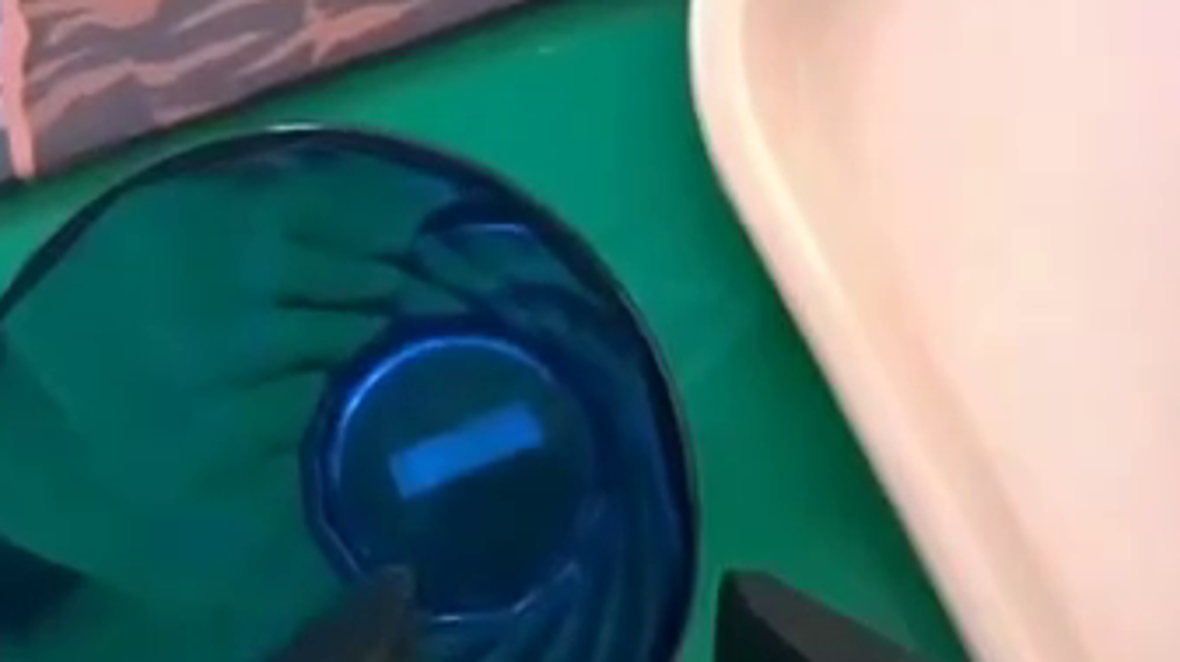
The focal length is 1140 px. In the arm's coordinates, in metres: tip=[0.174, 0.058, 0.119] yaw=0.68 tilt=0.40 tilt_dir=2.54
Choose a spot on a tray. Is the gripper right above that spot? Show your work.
Tray: pixel (1125, 22)
Spot straight below the gripper: (594, 530)
Error right in the picture ≈ 0.105 m
Error up in the picture ≈ 0.100 m
Picture right, in the arm's axes = (cos(yaw), sin(yaw)) = (cos(0.68), sin(0.68)) = (0.778, 0.629)
Picture up, in the arm's axes = (-sin(yaw), cos(yaw)) = (-0.629, 0.778)
Move = error right × picture right + error up × picture up = 0.105 × (0.778, 0.629) + 0.100 × (-0.629, 0.778) = (0.019, 0.144) m
Target = tip + move = (0.174, 0.058) + (0.019, 0.144) = (0.193, 0.202) m
Length of the move = √(0.019² + 0.144²) = 0.145 m
Lined up (within 0.02 m)? 0.145 ≥ 0.02, so no
